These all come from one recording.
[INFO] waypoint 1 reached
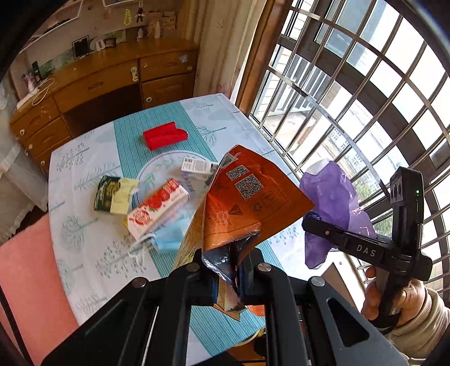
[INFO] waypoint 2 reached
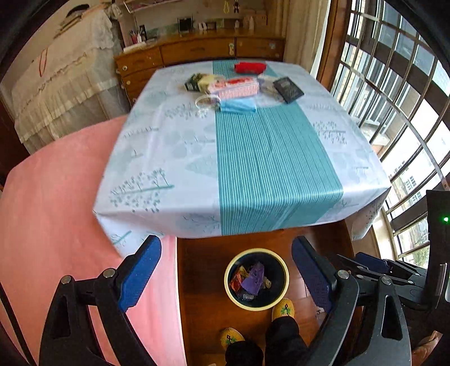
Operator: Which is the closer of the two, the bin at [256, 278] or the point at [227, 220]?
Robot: The point at [227, 220]
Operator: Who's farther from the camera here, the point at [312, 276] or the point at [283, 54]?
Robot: The point at [283, 54]
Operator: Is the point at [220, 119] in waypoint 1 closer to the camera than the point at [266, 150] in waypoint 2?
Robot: Nope
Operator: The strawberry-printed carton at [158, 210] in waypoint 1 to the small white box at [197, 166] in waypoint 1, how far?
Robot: 128 mm
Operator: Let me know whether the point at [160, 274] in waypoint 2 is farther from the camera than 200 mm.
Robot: Yep
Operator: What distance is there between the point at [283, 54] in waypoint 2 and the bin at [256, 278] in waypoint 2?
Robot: 1385 mm
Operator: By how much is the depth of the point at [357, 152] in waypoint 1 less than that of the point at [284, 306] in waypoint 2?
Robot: 106 mm
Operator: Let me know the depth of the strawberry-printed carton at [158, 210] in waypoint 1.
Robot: 306 mm
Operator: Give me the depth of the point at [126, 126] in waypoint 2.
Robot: 377 mm
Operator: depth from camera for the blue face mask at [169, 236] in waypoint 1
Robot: 309 mm
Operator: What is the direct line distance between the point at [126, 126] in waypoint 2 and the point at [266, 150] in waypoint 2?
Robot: 350 mm
